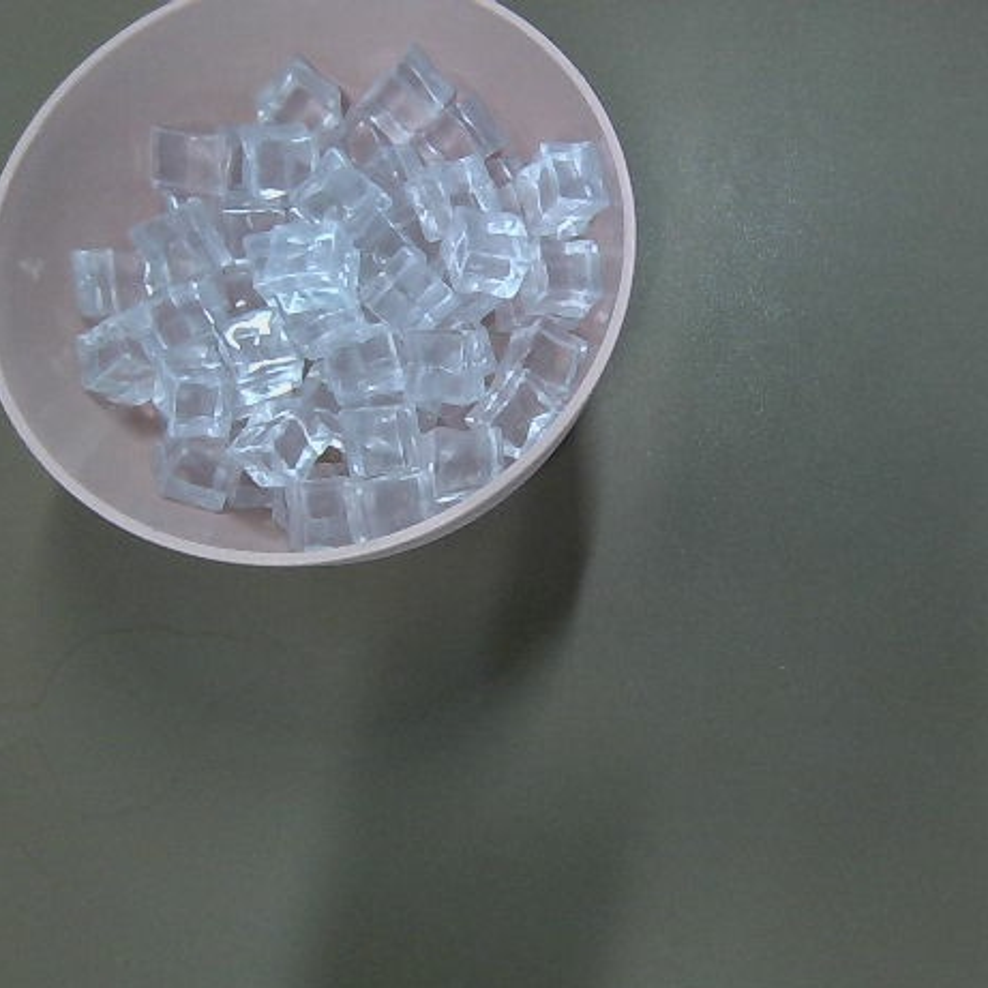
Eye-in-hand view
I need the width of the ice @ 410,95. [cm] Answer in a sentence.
I'd put it at 3.0 cm.
